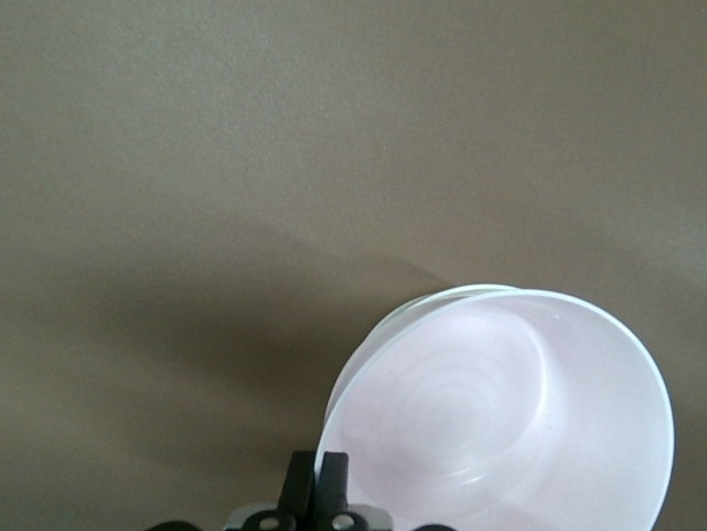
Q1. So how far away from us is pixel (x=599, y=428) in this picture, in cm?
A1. 17.4 centimeters

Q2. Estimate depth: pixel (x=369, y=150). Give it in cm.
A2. 23.9 centimeters

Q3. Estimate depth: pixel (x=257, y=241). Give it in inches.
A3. 9.3 inches

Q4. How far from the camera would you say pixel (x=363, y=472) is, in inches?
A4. 7.6 inches

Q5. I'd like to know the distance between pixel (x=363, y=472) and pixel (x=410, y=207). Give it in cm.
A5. 11.9 centimeters

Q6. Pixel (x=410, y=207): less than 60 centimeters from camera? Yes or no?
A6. yes

